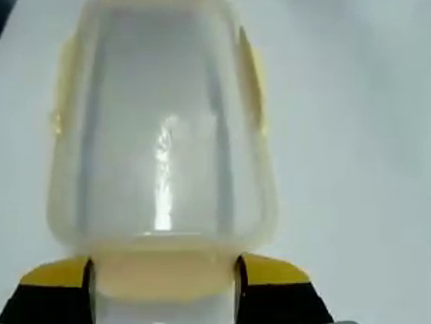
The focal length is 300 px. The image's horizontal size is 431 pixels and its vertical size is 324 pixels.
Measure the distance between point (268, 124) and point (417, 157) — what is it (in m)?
0.187

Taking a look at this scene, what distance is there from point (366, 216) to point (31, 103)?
1.017 ft

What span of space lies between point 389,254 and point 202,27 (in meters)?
0.258

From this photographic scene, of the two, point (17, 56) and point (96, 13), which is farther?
point (17, 56)

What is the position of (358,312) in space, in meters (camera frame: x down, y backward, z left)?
(0.131, -0.212, -0.126)

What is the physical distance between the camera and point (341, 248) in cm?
22.8

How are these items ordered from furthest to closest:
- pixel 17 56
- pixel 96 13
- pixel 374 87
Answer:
pixel 374 87, pixel 17 56, pixel 96 13

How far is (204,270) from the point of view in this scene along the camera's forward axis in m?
0.123

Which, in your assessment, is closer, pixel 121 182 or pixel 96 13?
pixel 121 182

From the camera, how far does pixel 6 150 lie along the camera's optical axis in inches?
7.82

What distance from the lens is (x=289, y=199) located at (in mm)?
234

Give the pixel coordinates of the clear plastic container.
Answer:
[162,120]

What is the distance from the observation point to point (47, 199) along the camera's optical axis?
192 millimetres

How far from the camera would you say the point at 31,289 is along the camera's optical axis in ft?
0.250

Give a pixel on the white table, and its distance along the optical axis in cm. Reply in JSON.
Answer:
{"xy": [412, 120], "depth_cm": 29.5}

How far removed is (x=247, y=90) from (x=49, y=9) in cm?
23.2

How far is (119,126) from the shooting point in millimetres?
182

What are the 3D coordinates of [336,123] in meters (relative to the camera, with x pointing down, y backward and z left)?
(-0.033, -0.268, -0.116)

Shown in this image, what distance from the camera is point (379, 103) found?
291 millimetres
